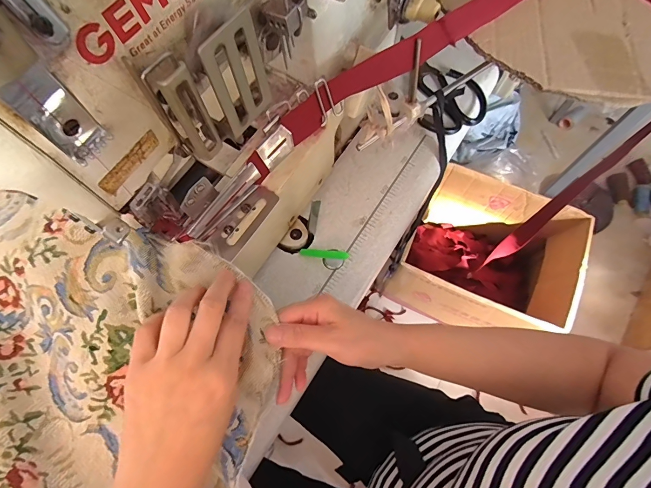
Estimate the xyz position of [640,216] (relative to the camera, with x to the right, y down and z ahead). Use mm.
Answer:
(1008, -86, 1139)

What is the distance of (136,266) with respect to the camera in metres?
0.287

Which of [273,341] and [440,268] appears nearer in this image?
[273,341]

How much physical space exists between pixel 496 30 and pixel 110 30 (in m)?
0.346

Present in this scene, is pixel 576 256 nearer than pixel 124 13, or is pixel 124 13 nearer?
pixel 124 13

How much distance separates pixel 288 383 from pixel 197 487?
109mm

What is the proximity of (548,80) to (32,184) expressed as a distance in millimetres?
395

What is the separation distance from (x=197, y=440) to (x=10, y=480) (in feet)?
0.565

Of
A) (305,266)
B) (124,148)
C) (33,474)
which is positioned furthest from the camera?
(305,266)

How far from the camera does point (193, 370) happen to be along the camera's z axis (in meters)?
0.227

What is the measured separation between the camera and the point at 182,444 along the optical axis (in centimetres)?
21.4

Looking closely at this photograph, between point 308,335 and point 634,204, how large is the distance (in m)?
1.342

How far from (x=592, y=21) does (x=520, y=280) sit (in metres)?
0.758

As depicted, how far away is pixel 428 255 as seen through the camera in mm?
1007

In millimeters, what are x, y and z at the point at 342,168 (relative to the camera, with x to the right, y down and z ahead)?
(22, -95, 452)

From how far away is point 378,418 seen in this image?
1.486ft

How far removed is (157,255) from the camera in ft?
0.992

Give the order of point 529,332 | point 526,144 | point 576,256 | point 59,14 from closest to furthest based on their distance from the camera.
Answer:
1. point 59,14
2. point 529,332
3. point 576,256
4. point 526,144

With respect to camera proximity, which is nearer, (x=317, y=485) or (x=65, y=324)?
(x=65, y=324)

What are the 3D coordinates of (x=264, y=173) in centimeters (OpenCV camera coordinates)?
(-5.6, -6.4, 32.7)

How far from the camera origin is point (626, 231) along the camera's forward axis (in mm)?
1136

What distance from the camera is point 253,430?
273 mm

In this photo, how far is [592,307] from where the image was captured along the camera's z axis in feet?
3.565
